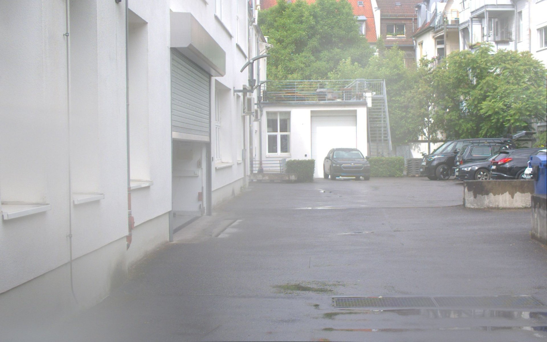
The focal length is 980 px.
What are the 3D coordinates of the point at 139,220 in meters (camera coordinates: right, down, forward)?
(-1.62, 0.65, 11.93)

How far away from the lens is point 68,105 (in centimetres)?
859

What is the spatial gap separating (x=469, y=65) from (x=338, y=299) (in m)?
48.8

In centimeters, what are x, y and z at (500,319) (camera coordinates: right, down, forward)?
(215, 141, 914)

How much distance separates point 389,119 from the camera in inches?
2449

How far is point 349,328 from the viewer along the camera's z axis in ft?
28.2

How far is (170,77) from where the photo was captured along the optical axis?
50.2ft

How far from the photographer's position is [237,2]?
2807 cm

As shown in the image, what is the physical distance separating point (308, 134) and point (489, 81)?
483 inches

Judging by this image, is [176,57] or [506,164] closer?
[176,57]

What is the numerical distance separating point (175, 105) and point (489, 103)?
143 ft

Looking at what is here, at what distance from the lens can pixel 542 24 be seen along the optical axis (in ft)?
205

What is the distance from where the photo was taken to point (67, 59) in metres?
8.57

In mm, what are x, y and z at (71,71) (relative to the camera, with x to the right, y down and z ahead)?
(-1766, -839, 8602)

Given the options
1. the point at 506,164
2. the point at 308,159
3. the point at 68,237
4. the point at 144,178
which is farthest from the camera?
the point at 308,159

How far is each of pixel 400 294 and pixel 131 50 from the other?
4190 mm

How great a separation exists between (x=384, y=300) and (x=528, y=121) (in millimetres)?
46105

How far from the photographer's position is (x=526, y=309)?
32.1 ft

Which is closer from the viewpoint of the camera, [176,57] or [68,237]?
[68,237]

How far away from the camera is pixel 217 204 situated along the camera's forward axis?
2257 centimetres

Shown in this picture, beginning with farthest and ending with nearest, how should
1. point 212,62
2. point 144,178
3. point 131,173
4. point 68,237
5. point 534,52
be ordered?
point 534,52
point 212,62
point 144,178
point 131,173
point 68,237

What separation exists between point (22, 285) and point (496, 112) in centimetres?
4976
